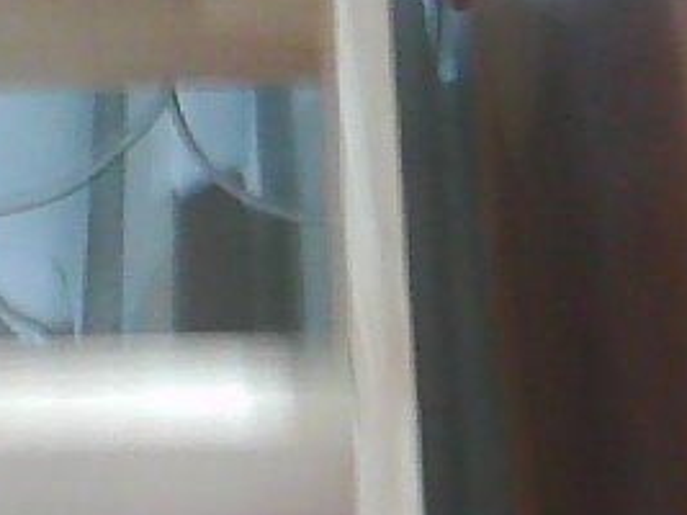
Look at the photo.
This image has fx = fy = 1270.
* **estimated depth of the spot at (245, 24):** 0.733 metres
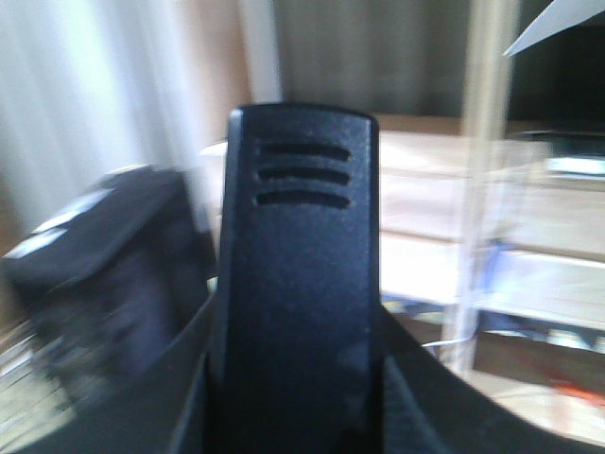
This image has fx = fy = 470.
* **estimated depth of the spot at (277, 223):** 0.096 metres
